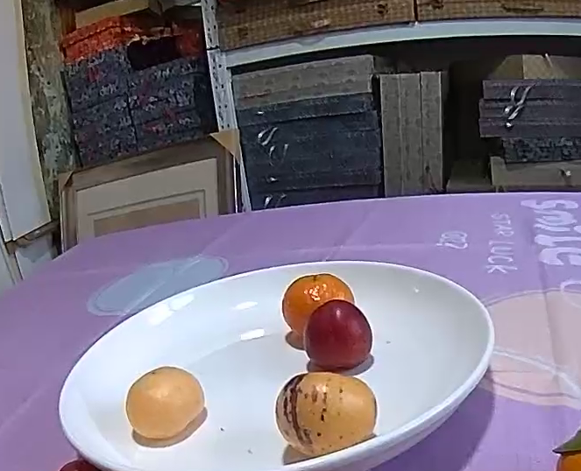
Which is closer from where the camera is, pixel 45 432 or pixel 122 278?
pixel 45 432

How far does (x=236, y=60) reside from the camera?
4.920 ft

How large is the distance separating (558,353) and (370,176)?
1.208 metres

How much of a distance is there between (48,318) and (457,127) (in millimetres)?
1235

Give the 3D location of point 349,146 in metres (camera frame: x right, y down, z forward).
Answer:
(0.154, -0.248, 1.482)

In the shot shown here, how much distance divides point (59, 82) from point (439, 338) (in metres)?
1.826

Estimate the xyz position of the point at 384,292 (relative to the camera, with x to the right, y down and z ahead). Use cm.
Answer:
(6.8, 4.2, 38.6)

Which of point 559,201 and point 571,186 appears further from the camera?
point 571,186

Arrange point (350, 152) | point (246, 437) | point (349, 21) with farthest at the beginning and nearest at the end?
point (350, 152), point (349, 21), point (246, 437)

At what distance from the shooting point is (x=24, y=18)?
5.166ft

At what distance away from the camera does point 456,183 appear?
1.434 metres

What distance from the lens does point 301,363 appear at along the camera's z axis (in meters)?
0.336

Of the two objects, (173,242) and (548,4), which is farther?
(548,4)

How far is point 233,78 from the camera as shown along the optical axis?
153.8 centimetres

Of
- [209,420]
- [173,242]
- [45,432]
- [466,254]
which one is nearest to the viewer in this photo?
[209,420]

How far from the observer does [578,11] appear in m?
1.146

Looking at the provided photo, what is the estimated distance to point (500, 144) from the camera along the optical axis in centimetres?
133.4

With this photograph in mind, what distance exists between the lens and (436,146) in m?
1.422

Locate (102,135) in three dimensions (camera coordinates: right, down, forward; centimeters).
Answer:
(-65.6, -36.8, 177.9)

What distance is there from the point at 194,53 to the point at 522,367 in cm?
160.4

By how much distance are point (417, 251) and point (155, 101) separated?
1365 millimetres

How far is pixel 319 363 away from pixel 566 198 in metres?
0.503

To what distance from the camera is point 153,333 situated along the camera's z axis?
15.15 inches
